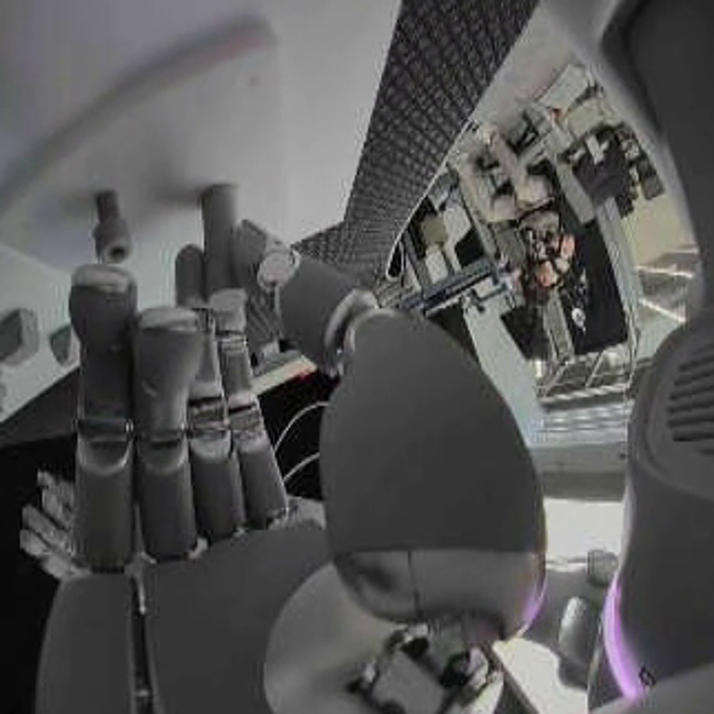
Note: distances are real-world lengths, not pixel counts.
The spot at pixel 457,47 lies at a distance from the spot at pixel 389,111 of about 46 millimeters.
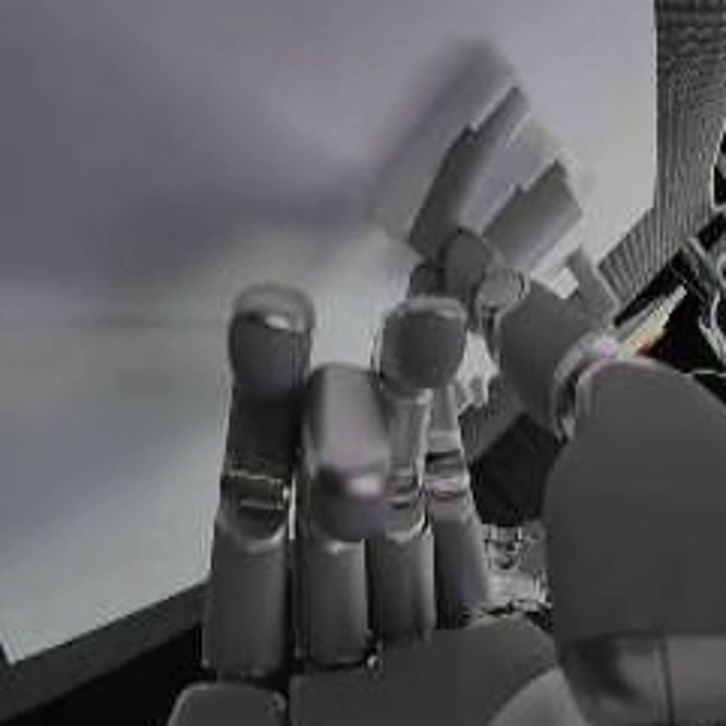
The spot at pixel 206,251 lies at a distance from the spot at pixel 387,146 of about 55 millimeters.
